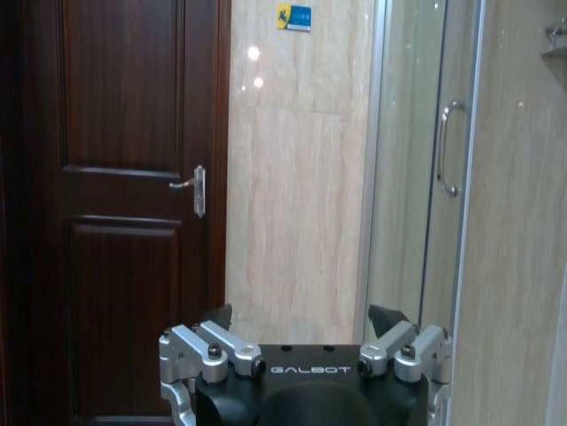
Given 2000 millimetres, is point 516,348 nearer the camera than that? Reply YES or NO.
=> YES
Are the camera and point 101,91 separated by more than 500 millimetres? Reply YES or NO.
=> YES
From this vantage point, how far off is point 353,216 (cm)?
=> 108.6
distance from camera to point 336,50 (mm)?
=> 1039
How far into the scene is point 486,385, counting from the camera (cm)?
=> 117.0
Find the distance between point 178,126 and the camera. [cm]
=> 110.0
